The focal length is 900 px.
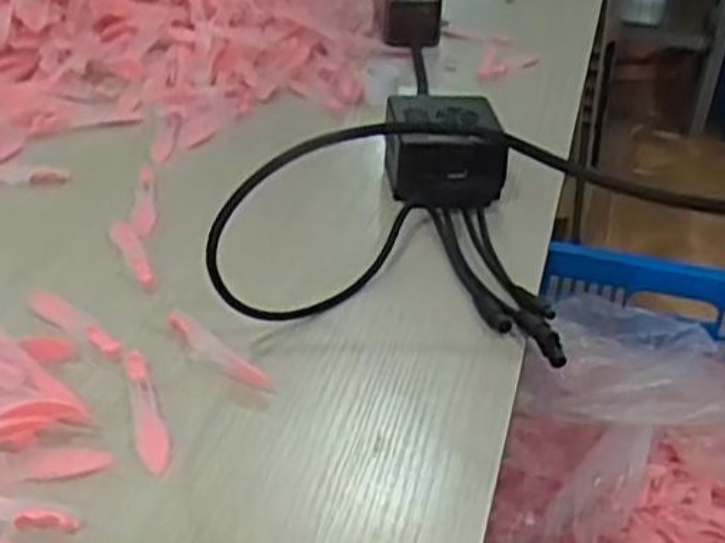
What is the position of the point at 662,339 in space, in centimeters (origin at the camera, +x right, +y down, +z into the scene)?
(37.9, 8.6, 112.4)

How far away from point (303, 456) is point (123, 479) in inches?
3.15

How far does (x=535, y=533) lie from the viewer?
87.8cm

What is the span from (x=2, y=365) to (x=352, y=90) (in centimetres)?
39.0

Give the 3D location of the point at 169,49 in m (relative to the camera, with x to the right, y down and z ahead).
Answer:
(-0.170, -0.196, 0.809)

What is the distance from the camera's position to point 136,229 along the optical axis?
0.57 meters

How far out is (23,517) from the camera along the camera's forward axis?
381 mm

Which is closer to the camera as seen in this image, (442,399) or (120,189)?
(442,399)

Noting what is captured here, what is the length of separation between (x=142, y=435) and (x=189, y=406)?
28mm

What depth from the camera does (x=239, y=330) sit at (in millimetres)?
488

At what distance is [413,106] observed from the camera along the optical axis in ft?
2.08

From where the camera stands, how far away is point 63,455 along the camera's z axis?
16.41 inches

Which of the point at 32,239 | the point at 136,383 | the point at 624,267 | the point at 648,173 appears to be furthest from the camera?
the point at 648,173

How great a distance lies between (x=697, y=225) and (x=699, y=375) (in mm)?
812

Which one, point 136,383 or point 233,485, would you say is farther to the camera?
point 136,383

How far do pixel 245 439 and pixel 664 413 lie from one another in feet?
2.26

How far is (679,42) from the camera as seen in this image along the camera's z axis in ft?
8.46

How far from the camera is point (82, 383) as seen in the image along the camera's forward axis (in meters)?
0.46

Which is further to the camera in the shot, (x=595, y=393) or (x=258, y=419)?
(x=595, y=393)

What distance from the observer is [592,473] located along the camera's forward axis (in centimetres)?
93.3

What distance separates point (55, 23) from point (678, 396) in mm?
750

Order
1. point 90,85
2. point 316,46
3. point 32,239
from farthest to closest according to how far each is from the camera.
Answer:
1. point 316,46
2. point 90,85
3. point 32,239

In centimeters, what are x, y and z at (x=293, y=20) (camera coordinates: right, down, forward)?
(-6.3, -23.2, 84.0)
